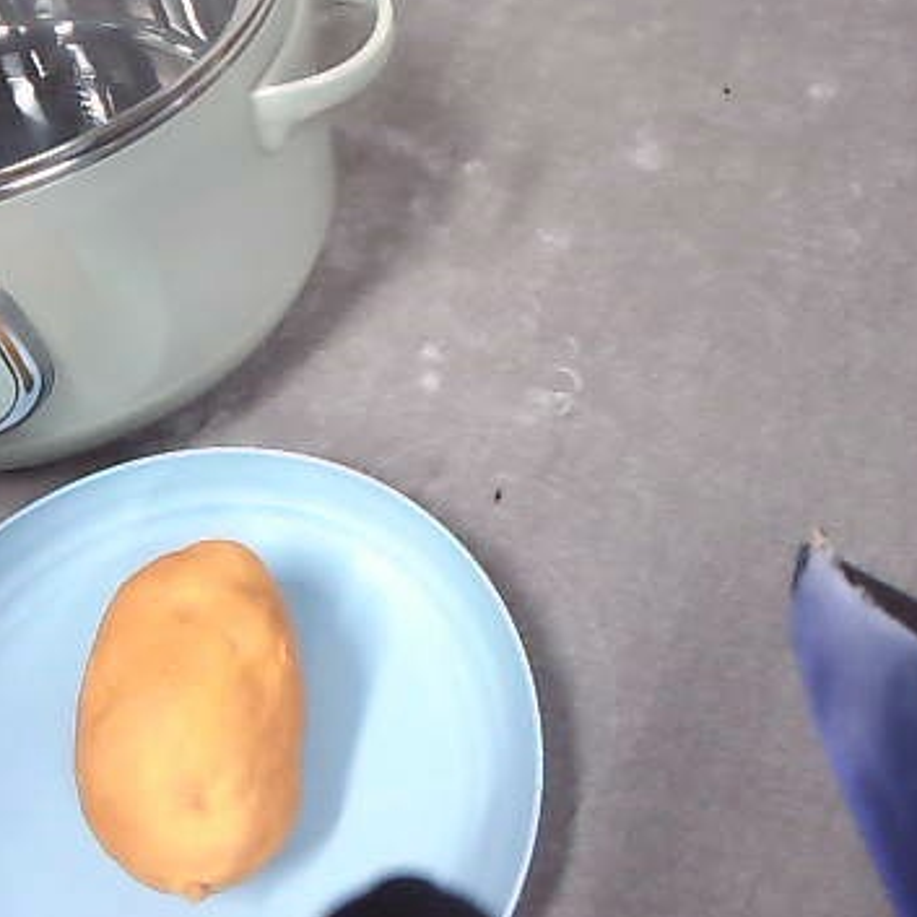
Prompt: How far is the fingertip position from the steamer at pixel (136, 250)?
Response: approx. 0.24 meters

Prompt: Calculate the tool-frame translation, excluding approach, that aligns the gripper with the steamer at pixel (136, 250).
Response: 0.07 meters to the left / 0.03 meters down

